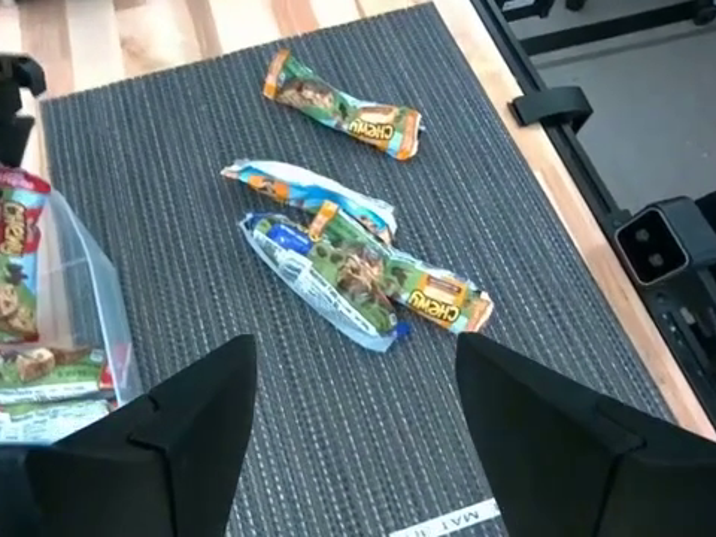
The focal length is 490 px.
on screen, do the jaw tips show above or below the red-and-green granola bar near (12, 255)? below
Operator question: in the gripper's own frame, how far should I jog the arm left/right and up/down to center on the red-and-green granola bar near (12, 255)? left: 0.188 m, then down: 0.031 m
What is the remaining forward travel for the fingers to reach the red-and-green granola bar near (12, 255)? 0.170 m
